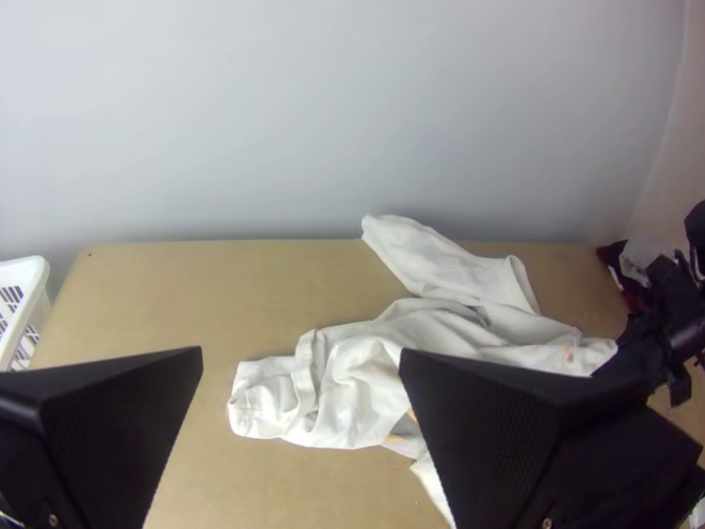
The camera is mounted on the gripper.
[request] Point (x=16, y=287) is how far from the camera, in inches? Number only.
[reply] 13.4
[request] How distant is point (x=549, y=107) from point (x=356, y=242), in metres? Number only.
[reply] 0.522
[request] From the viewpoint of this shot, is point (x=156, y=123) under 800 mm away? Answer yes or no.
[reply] yes
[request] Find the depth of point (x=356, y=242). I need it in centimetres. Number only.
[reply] 54.6
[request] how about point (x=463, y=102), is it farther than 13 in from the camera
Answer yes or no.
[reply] yes
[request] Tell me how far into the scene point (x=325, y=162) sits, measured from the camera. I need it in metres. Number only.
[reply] 0.573
